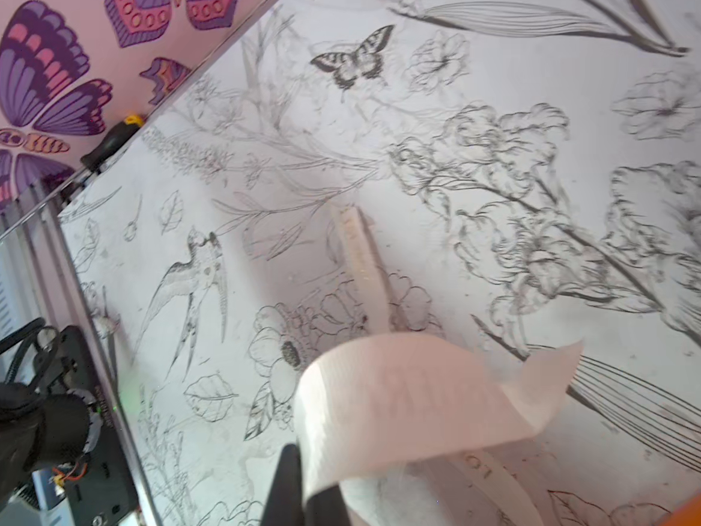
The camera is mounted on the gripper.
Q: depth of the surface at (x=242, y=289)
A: 39.5 cm.
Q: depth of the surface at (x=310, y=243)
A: 38.7 cm.
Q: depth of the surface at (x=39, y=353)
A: 42.6 cm.
